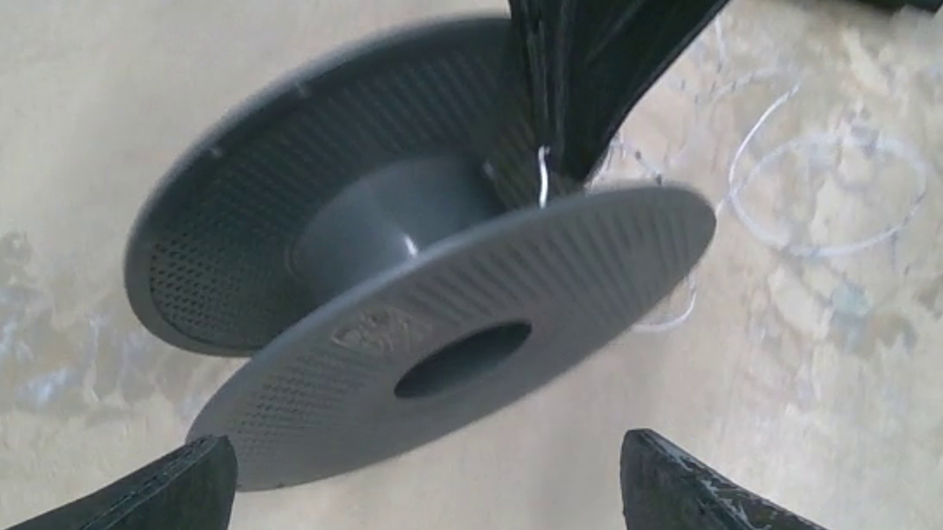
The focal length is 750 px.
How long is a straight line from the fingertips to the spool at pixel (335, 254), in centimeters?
approximately 12.4 centimeters

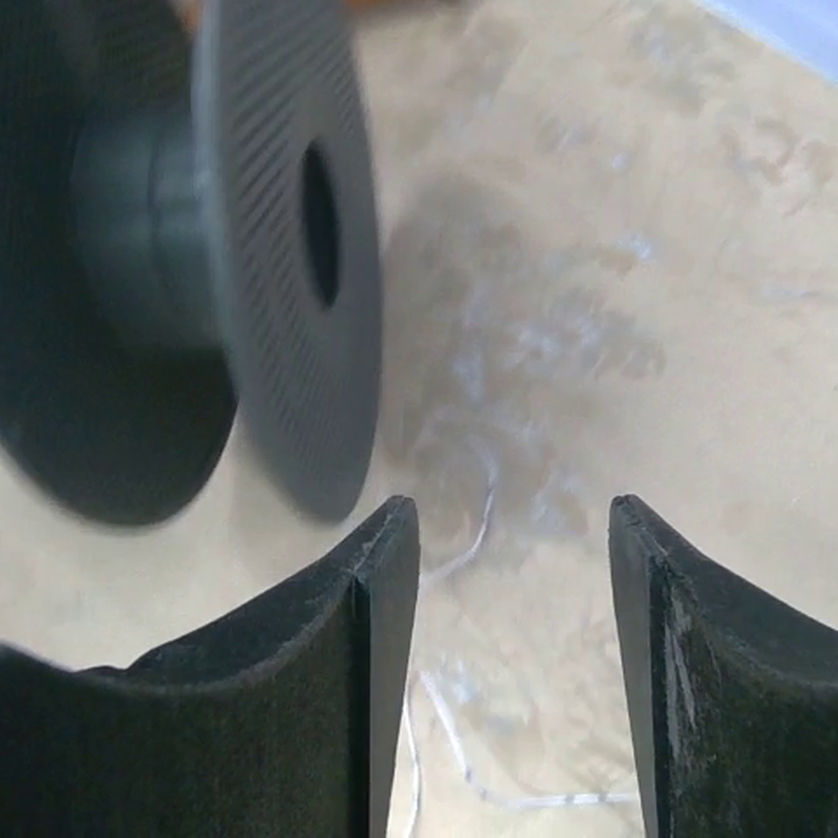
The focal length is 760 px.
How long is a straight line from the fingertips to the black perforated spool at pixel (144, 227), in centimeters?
approximately 13.6 centimeters

